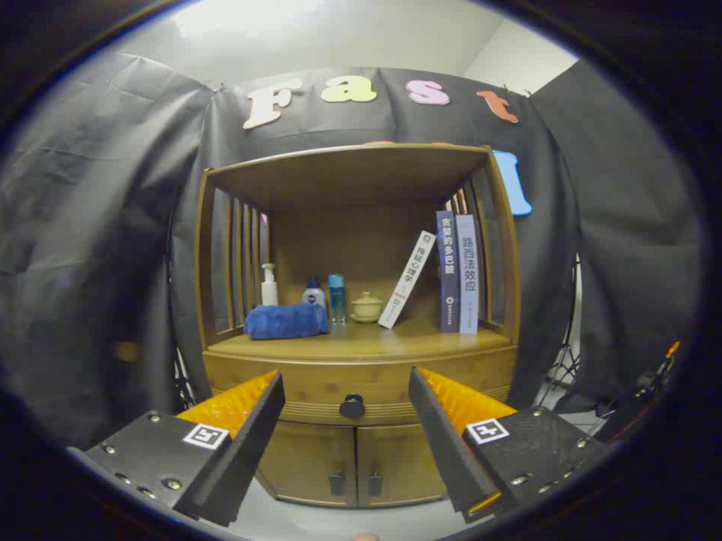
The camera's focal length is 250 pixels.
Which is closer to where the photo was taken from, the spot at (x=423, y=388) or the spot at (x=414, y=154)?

The spot at (x=423, y=388).

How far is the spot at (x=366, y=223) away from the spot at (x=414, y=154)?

34.3 cm.

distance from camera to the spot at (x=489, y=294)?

43.6 cm.

